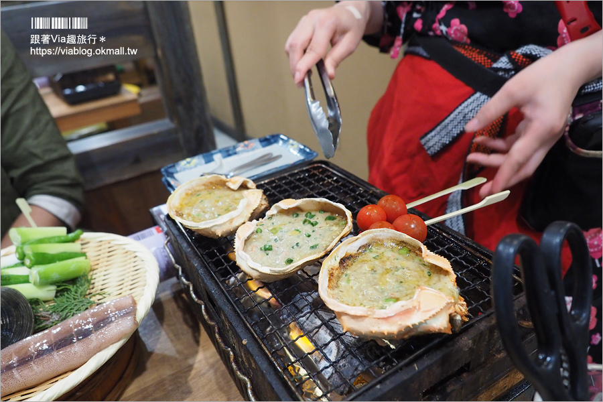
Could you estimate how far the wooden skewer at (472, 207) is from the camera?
approximately 16.9 inches

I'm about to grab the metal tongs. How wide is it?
approximately 1.3 inches

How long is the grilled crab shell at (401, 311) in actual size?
approximately 4.3 inches

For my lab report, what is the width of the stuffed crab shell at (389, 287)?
approximately 4.7 inches

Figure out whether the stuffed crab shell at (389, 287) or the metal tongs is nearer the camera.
the stuffed crab shell

